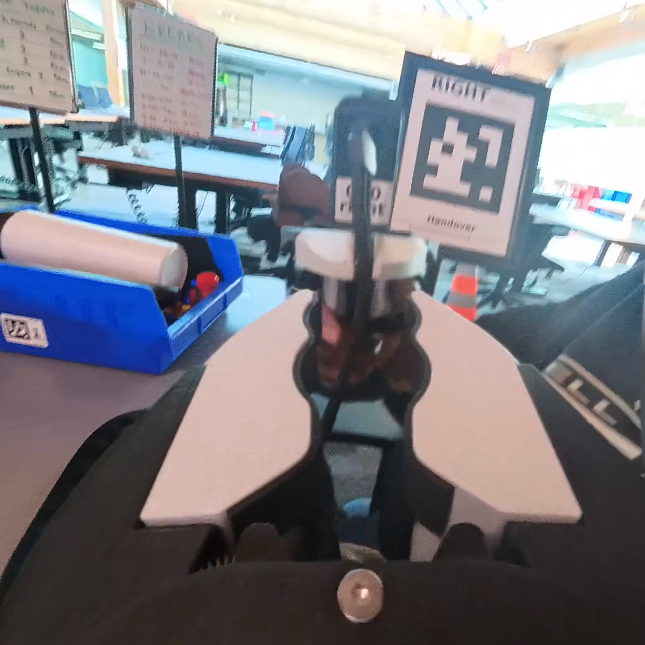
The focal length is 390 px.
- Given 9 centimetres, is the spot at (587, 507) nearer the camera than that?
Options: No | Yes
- Yes
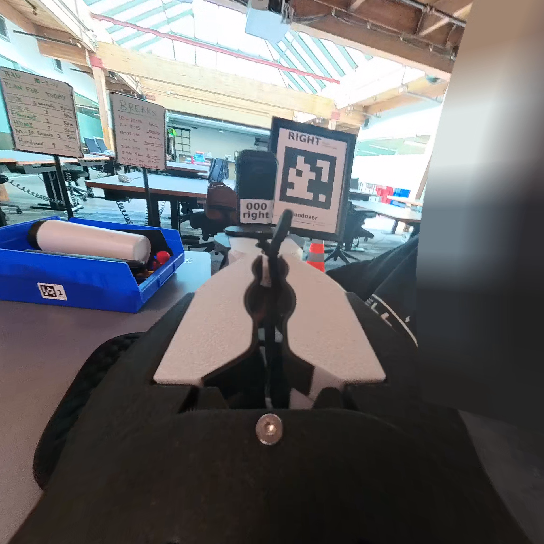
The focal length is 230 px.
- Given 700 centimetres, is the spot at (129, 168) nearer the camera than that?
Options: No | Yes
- Yes
